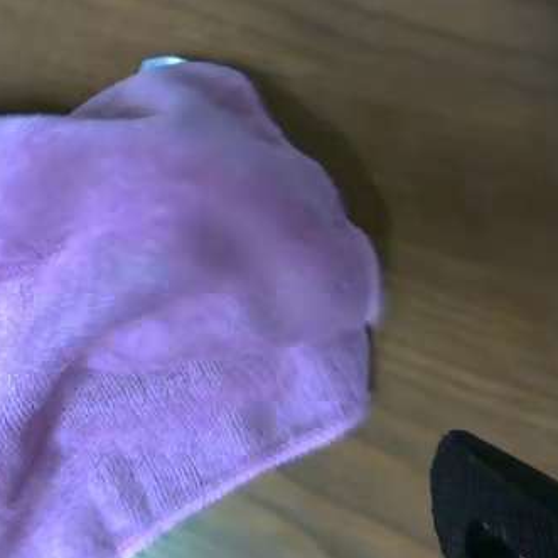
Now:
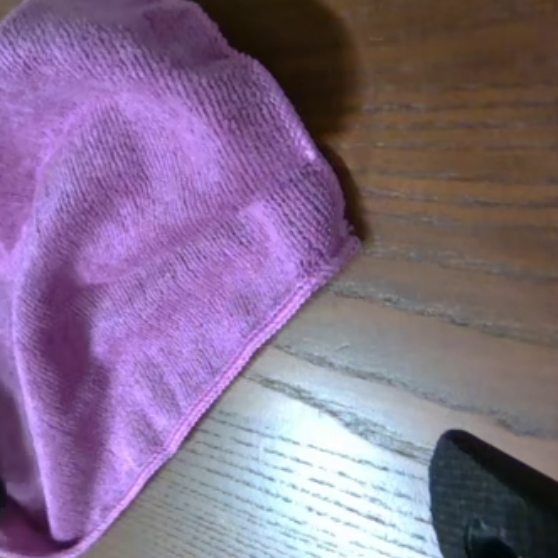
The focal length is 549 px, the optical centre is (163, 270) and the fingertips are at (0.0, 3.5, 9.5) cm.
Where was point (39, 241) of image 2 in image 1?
[90, 322]
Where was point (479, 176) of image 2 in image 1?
[470, 367]
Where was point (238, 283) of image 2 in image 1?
[250, 403]
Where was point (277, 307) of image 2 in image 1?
[300, 435]
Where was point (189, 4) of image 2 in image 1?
[313, 163]
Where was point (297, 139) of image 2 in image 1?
[367, 304]
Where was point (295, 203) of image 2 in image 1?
[341, 352]
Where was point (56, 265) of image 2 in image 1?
[83, 347]
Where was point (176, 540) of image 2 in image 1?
out of view
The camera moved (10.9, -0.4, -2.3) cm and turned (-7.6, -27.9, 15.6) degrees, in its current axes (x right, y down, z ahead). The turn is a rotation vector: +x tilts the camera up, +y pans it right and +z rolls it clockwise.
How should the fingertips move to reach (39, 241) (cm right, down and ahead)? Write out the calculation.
Same point in image 1: (90, 322)
Lens distortion: small
Corrected for the turn = (90, 322) rotated by (7.6, 27.9, -15.6) degrees = (371, 230)
Disparity in x = 371 − 39 = 332 px
Pixels from centre = 371 − 163 = 208 px
Depth = (focal length × move right − pixels from centre × move ahead) / disparity = (549 × 10.9 − 208 × (-2.3)) / 332 = (5984.1 − (-478.4)) / 332 = 6462.5 / 332 = 19.5 cm
Right of the camera = (x − centre x) × depth / focal length = (39 − 163) × 19.5 / 549 = -4.4 cm
Down from the camera = (y − centre y) × depth / focal length = (241 − 270) × 19.5 / 549 = -1.0 cm
Offset = (right, down, depth) − fingertips = (-4.4, -1.0, 19.5) − (0.0, 3.5, 9.5) = (-4.4, -4.5, 10.0) cm
Is that point where the fingertips would close? no
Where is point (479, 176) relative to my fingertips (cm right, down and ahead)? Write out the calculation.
Same point in image 1: (470, 367)
Lens distortion: small
Corrected for the turn = (470, 367) rotated by (7.6, 27.9, -15.6) degrees = (1022, 139)
Disparity in x = 1022 − 479 = 543 px
Pixels from centre = 1022 − 163 = 859 px
Depth = (focal length × move right − pixels from centre × move ahead) / disparity = (549 × 10.9 − 859 × (-2.3)) / 543 = (5984.1 − (-1975.7)) / 543 = 7959.8 / 543 = 14.7 cm
Right of the camera = (x − centre x) × depth / focal length = (479 − 163) × 14.7 / 549 = 8.5 cm
Down from the camera = (y − centre y) × depth / focal length = (176 − 270) × 14.7 / 549 = -2.5 cm
Offset = (right, down, depth) − fingertips = (8.5, -2.5, 14.7) − (0.0, 3.5, 9.5) = (8.5, -6.0, 5.2) cm
Is that point where the fingertips would close? no
